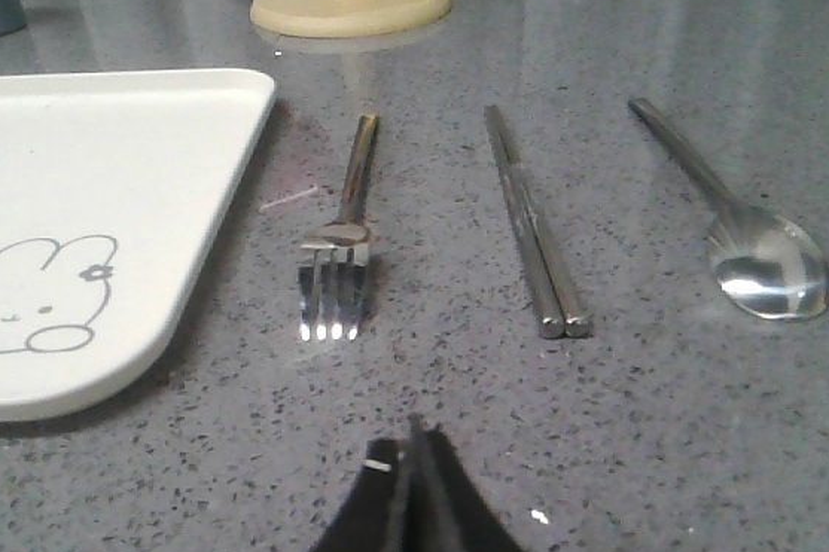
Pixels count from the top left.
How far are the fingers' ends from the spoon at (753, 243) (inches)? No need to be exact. The separation between the fingertips and the spoon at (753, 243) measures 7 inches.
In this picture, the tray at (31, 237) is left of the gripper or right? Aligning the TCP with the tray at (31, 237) requires a shift to the left.
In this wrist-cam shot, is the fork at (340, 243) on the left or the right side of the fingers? To bring the tool in line with the fork at (340, 243), nudge it left.
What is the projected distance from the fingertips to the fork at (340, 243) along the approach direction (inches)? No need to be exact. The axial distance from the jaws to the fork at (340, 243) is 5 inches.
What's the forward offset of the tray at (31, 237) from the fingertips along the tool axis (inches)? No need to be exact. The tray at (31, 237) lies ahead of the gripper tips, along the gripper axis, by 7 inches.
